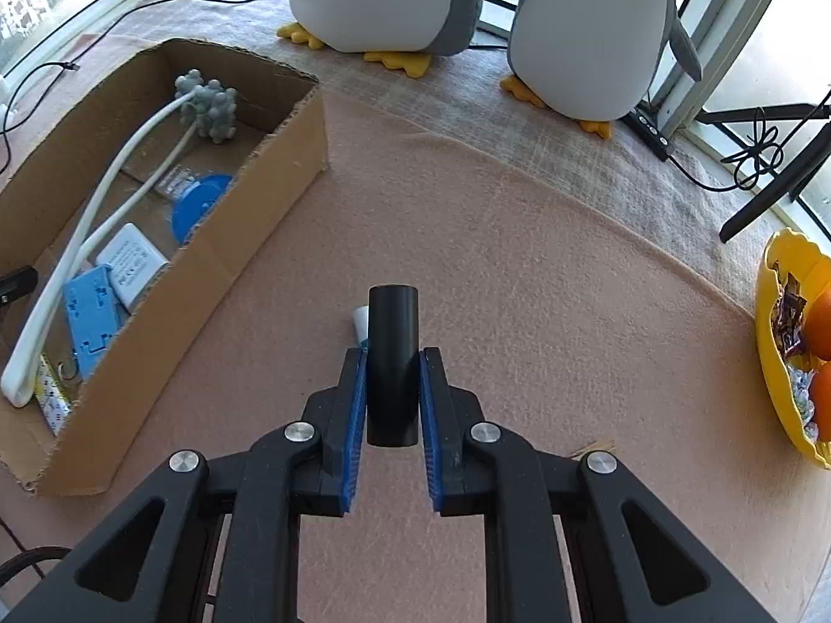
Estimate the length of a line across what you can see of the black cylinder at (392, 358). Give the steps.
Physical size ≈ 5.2 cm
Edge pixels: (392, 285), (392, 447)
Apparent size = 447 - 285 = 162 px
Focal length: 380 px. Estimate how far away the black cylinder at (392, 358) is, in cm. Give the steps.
Depth = focal length × physical size / apparent size = 380 × 5.2 / 162 = 12.2 cm
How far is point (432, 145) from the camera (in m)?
0.25
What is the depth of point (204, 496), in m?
0.06
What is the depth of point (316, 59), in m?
0.29
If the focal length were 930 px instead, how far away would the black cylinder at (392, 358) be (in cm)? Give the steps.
Depth = focal length × physical size / apparent size = 930 × 5.2 / 162 = 29.9 cm
